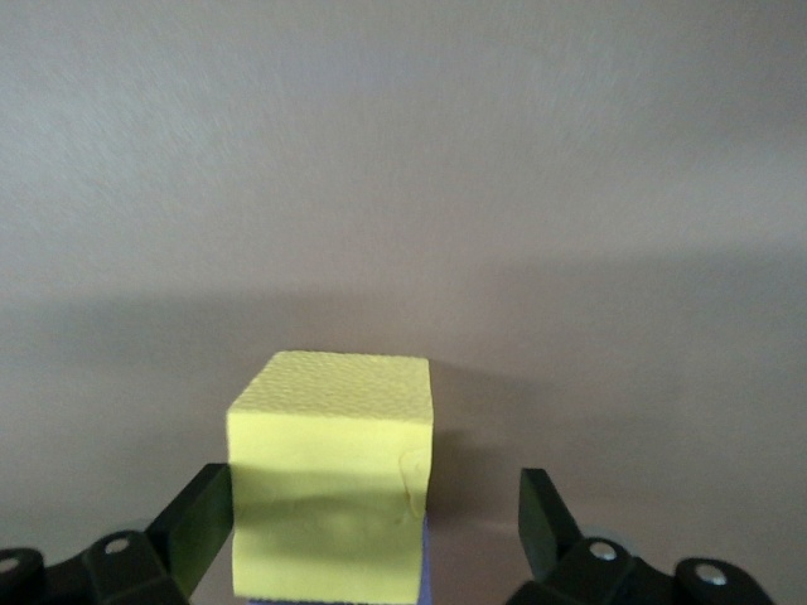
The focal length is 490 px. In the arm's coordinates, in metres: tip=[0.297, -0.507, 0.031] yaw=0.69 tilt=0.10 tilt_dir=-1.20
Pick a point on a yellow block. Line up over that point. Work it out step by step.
Yellow block: at (333, 485)
Going straight down, the gripper lands at: (376, 492)
Error right in the picture ~ -0.010 m
Error up in the picture ~ 0.015 m
Picture right, in the arm's axes = (cos(yaw), sin(yaw)) = (cos(0.69), sin(0.69)) = (0.771, 0.637)
Picture up, in the arm's axes = (-sin(yaw), cos(yaw)) = (-0.637, 0.771)
Move = error right * picture right + error up * picture up = -0.010 * (0.771, 0.637) + 0.015 * (-0.637, 0.771) = (-0.017, 0.005) m
Goal = tip + move = (0.297, -0.507) + (-0.017, 0.005) = (0.280, -0.502) m
Length of the move = sqrt((-0.017)**2 + 0.005**2) = 0.018 m
Already lined up (within 0.02 m)? 0.018 < 0.02, so yes
